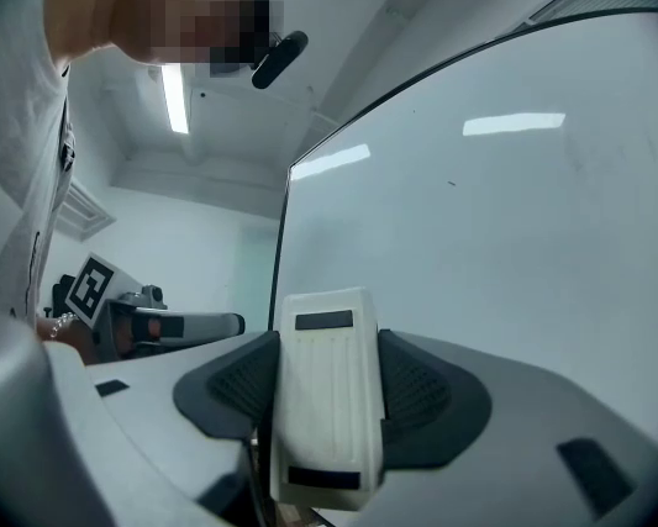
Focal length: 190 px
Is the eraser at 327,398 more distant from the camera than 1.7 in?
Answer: Yes.
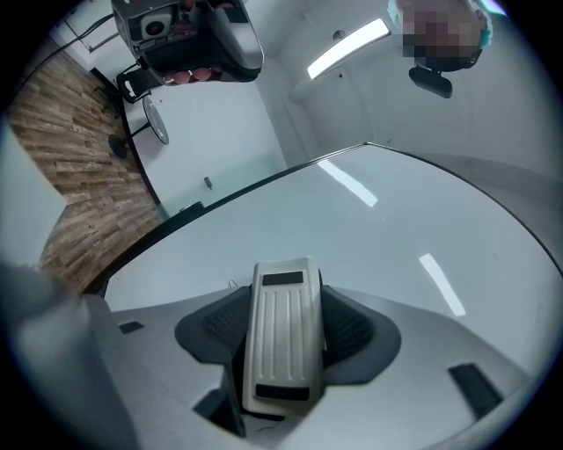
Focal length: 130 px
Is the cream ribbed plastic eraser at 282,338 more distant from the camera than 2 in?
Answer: Yes.
